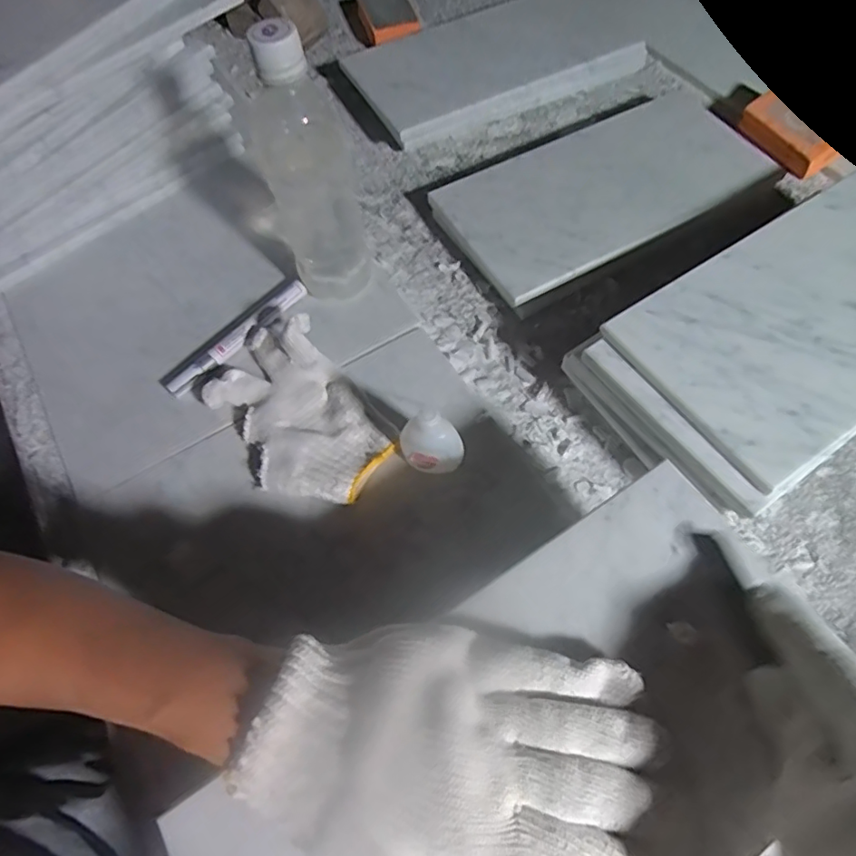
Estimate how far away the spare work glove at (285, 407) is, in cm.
42.7
